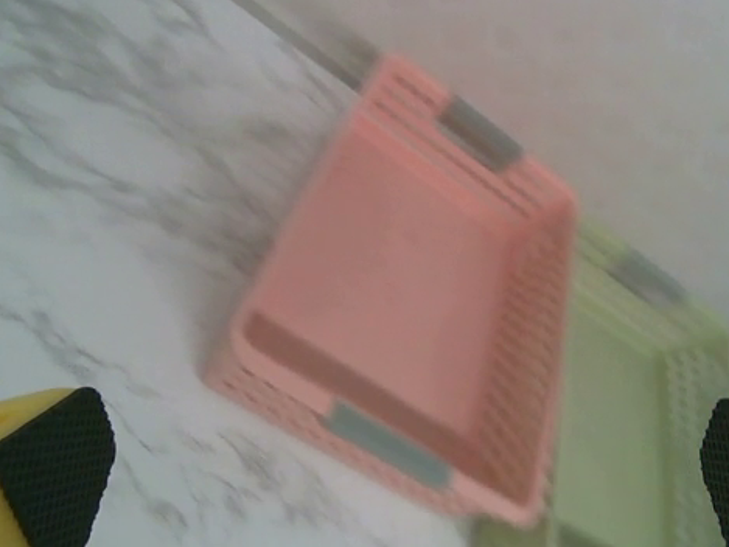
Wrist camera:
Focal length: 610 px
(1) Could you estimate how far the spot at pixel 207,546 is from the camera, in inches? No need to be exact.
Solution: It's roughly 13 in from the lens.
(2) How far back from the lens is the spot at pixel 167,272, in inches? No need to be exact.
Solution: I'd estimate 15 in.
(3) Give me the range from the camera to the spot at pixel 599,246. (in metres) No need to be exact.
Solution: It's about 0.52 m away.
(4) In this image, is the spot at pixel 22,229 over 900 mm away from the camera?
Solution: no
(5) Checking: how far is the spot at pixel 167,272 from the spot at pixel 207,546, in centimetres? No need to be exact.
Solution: 16 cm or so.
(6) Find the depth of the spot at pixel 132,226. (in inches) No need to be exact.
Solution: 15 in or so.
